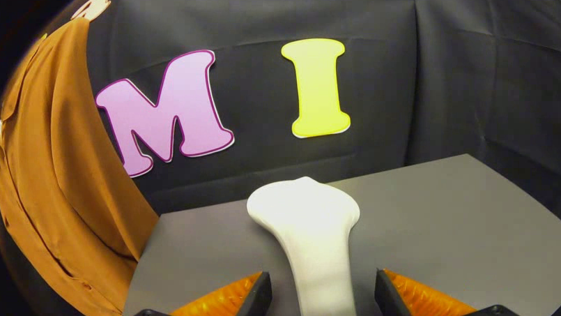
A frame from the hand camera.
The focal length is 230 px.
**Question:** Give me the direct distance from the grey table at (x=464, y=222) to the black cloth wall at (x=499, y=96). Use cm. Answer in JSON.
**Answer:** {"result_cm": 61.6}

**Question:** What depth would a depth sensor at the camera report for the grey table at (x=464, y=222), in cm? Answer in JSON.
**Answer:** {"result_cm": 17.6}

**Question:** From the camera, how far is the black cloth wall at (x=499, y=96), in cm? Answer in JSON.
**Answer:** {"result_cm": 43.3}

